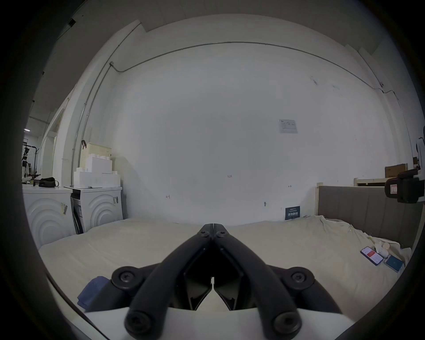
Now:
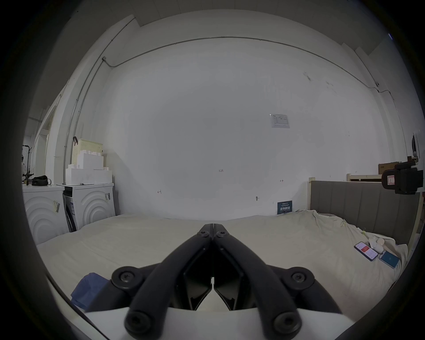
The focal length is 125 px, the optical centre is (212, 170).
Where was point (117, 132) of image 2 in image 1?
[126, 136]
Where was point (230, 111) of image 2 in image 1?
[238, 116]
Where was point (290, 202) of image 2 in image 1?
[298, 207]
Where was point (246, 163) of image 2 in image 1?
[254, 168]
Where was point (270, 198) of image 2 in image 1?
[278, 203]
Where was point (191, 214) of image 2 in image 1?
[199, 219]
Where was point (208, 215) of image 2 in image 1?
[216, 220]
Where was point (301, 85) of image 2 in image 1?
[307, 89]
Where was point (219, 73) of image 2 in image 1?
[226, 79]
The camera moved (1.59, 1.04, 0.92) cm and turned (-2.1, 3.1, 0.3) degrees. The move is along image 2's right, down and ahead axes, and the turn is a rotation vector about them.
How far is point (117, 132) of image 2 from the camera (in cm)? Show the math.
In image 1: (126, 136)
Lens distortion: too large to triangulate
Depth ~ 131.3 cm
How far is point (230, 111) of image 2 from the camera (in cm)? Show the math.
In image 1: (238, 116)
Lens distortion: too large to triangulate
Depth ~ 120.9 cm
